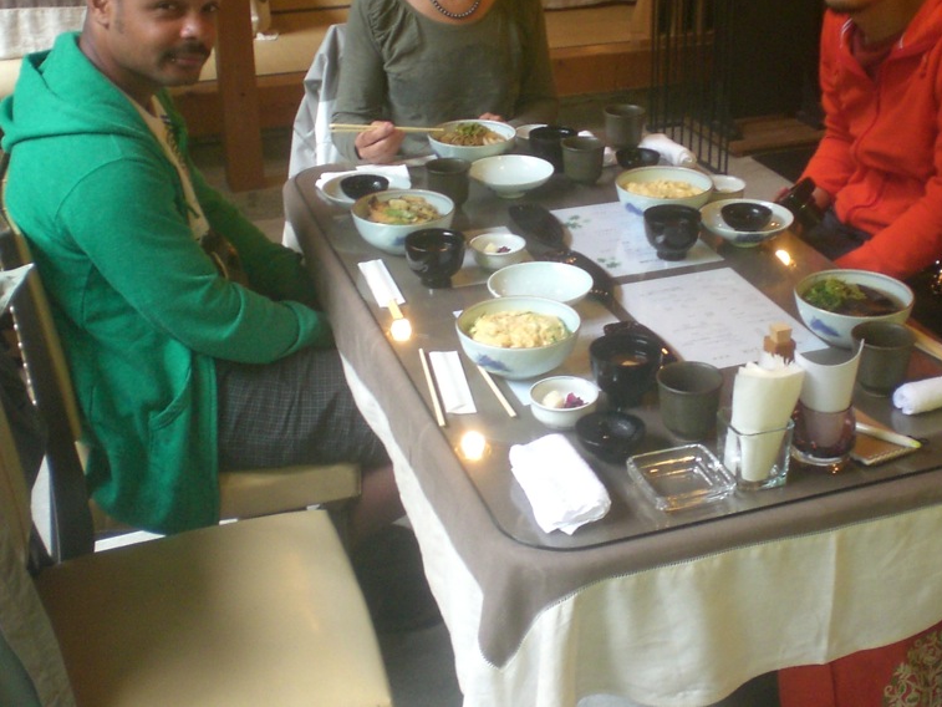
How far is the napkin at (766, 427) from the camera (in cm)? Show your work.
Opposite edges: (775, 355), (742, 480)
Physical span ≈ 14.0 cm
Span in the image = √((775 − 742)² + (480 − 355)²) = 129 px
Focal length ≈ 1360 px
Distance from the camera = focal length × physical span / span in the image = 1360 × 14.0 / 129 = 147.6 cm
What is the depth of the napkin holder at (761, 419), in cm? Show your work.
Opposite edges: (774, 364), (749, 481)
Physical span ≈ 13.0 cm
Span in the image = √((774 − 749)² + (481 − 364)²) = 120 px
Distance from the camera = focal length × physical span / span in the image = 1360 × 13.0 / 120 = 147.3 cm
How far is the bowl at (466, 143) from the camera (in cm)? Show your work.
Opposite edges: (427, 136), (515, 136)
Physical span ≈ 15.8 cm
Span in the image = 515 − 427 = 88 px
Distance from the camera = focal length × physical span / span in the image = 1360 × 15.8 / 88 = 244.2 cm
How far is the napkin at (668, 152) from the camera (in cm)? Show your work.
Opposite edges: (643, 136), (696, 166)
Physical span ≈ 11.2 cm
Span in the image = √((696 − 643)² + (166 − 136)²) = 61 px
Distance from the camera = focal length × physical span / span in the image = 1360 × 11.2 / 61 = 249.7 cm
